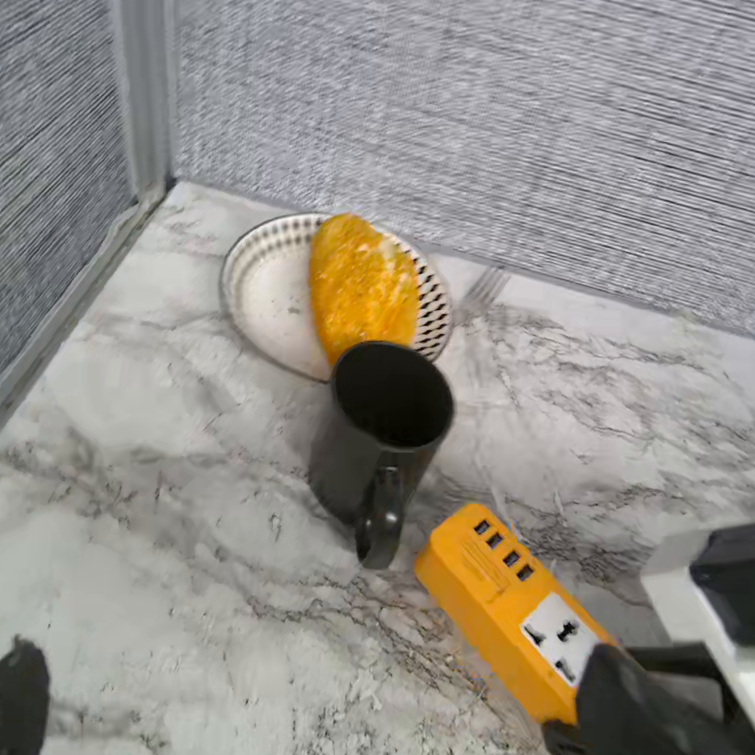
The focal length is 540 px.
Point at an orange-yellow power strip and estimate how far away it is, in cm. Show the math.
Location: (519, 615)
Opposite edges: (479, 650), (555, 578)
Size in the image = √((555 − 479)² + (650 − 578)²) = 105 px
Physical size ≈ 5.5 cm
Depth = focal length × physical size / size in the image = 540 × 5.5 / 105 = 28.3 cm
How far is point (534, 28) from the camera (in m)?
0.488
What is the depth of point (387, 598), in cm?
33.8
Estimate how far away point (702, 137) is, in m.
0.512
